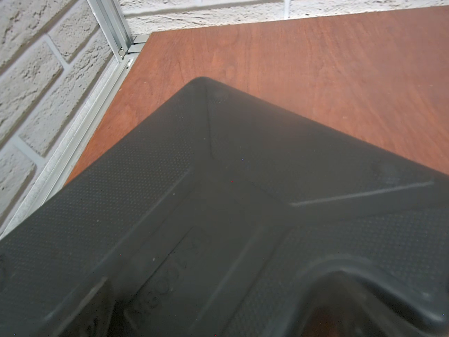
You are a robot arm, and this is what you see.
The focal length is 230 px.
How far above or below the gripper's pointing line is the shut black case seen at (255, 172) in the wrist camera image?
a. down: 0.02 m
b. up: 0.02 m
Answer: b
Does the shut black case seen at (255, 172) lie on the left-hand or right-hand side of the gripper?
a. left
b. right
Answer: b
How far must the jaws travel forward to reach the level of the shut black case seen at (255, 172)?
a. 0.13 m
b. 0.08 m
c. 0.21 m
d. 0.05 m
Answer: d
